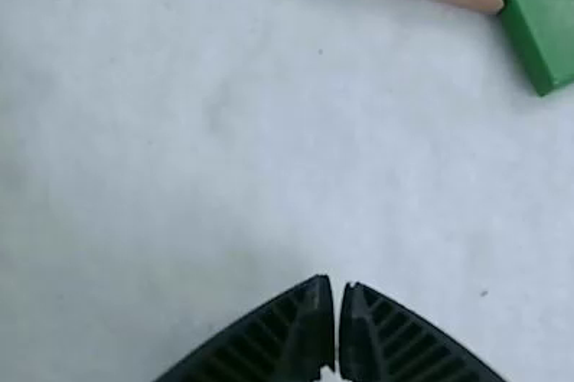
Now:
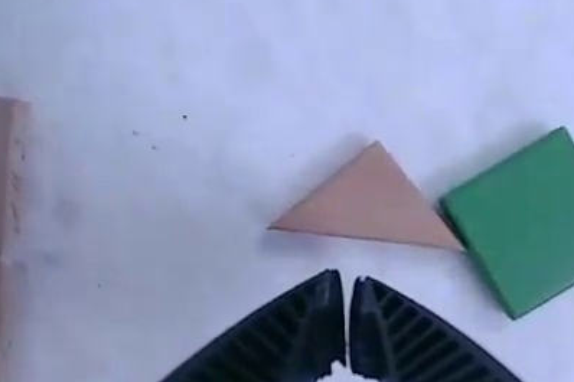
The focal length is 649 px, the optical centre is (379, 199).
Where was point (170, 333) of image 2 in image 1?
[144, 61]
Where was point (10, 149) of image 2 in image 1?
out of view
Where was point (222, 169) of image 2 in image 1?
out of view
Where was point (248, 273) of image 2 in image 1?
[247, 5]
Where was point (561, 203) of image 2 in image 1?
out of view
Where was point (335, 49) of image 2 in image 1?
out of view
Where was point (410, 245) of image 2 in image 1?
[437, 4]
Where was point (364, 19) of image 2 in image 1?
out of view
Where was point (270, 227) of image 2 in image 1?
out of view
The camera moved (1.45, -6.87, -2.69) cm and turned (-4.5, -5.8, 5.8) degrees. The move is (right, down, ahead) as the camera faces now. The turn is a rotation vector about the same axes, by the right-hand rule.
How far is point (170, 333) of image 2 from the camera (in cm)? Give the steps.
Same point in image 1: (144, 61)
Lens distortion: small
Without the rotation = (144, 61) rotated by (4.5, 5.8, -5.8) degrees = (197, 33)
Disparity in y = 33 - 333 = -300 px
Pixels from centre = 33 - 199 = -166 px
Depth = (focal length × move down - pixels from centre × move ahead) / disparity = (649 × (-6.87) - (-166) × (-2.69)) / (-300) = (-4458.63 - 446.54) / (-300) = -4905.17 / (-300) = 16.4 cm
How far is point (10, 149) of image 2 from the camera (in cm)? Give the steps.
Same point in image 1: out of view, so can't triangulate
Depth by eye ≈ 15.4 cm
